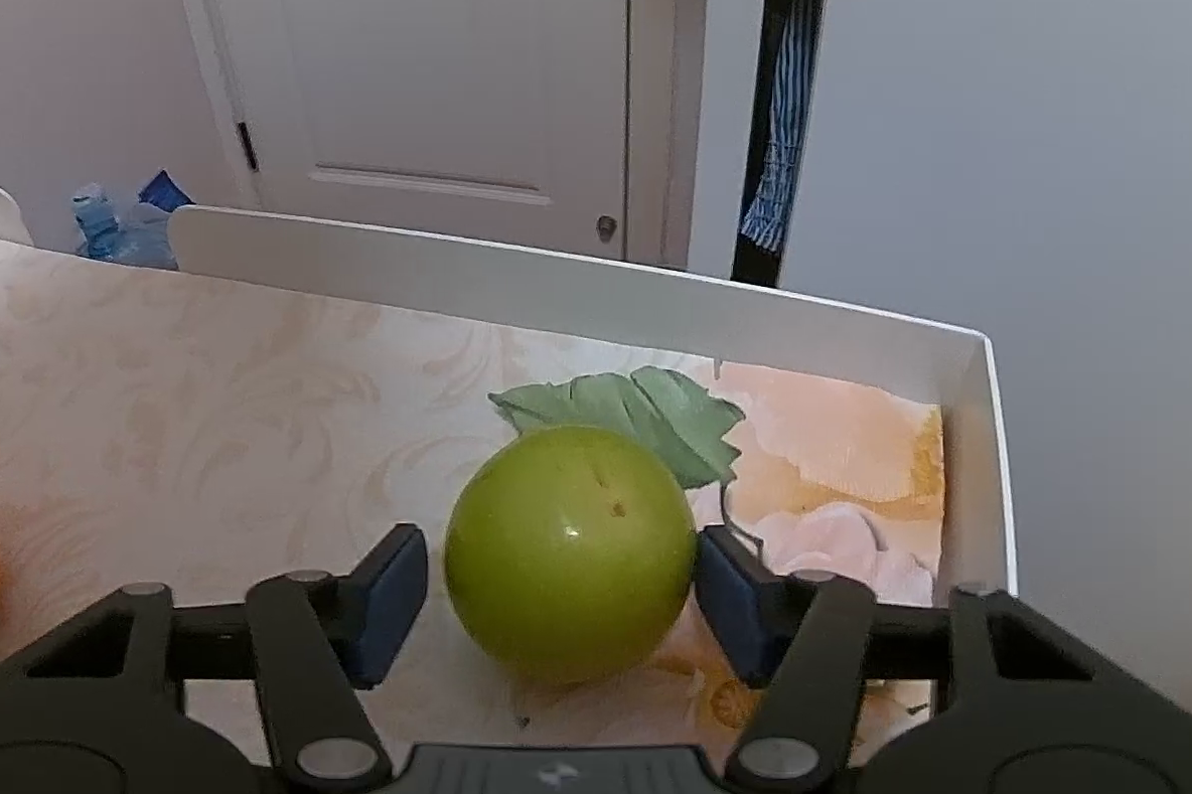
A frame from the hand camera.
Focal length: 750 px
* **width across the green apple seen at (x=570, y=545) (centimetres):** 4
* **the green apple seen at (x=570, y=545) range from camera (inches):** 5
